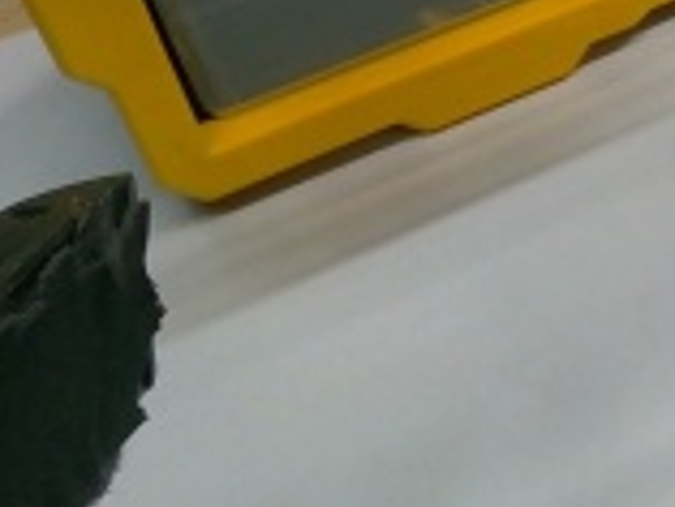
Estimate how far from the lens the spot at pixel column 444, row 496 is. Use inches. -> 7.7
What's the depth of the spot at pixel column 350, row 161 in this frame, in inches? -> 11.1
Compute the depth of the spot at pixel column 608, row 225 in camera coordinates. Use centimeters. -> 23.5
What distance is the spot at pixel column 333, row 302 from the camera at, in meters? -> 0.242
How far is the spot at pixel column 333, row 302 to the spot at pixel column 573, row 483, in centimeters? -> 8.1
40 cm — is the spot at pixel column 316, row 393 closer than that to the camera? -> yep
